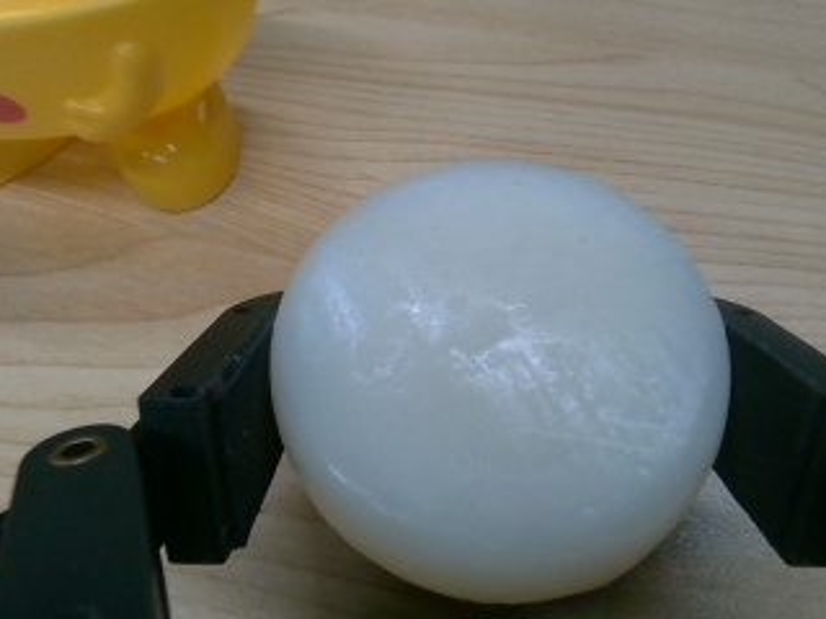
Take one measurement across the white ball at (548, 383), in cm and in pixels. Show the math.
Real span ≈ 6.1 cm
Edge pixels: (272, 383), (726, 383)
Apparent span = 726 - 272 = 454 px
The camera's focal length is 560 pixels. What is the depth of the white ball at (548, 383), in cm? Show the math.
Distance from the camera = focal length · real span / apparent span = 560 · 6.1 / 454 = 7.5 cm
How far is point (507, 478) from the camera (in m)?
0.066
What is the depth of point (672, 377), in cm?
7.0
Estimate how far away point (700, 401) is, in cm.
7.0
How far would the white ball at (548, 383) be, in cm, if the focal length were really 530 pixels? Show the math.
Distance from the camera = focal length · real span / apparent span = 530 · 6.1 / 454 = 7.1 cm
